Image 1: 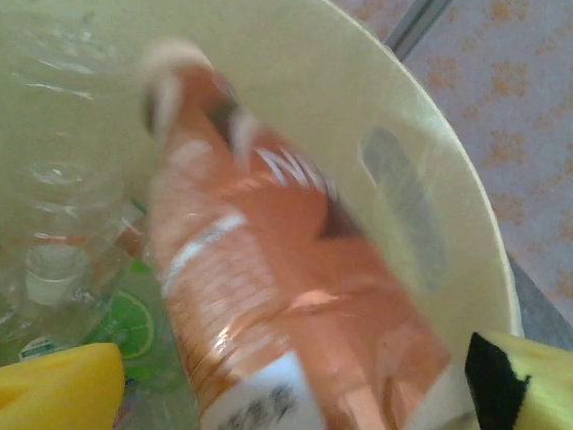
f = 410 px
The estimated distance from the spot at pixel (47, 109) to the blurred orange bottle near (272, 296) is 20 cm.
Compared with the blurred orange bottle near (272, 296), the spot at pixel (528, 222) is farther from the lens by 48 cm.
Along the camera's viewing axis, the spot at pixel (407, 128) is 20 cm out.
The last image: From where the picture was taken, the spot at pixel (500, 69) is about 53 cm away.
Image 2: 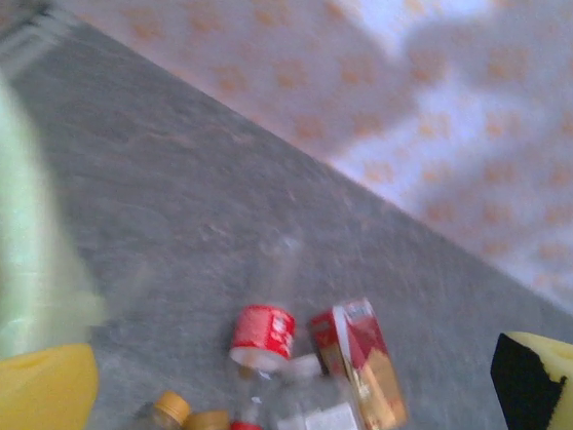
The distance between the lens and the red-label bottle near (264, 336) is 40 cm.
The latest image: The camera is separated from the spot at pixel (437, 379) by 57 cm.
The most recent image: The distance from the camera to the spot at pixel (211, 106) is 61 cm.
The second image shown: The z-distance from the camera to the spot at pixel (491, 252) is 77 cm.
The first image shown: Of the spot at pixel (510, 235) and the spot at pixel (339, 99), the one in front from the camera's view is the spot at pixel (339, 99).
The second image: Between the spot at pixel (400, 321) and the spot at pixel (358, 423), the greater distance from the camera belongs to the spot at pixel (400, 321).
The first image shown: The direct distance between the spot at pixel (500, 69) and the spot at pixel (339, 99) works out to 43 cm.
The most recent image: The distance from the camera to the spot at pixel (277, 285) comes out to 51 cm.
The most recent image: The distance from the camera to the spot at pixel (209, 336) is 44 cm.
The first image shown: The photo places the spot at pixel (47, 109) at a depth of 23 cm.
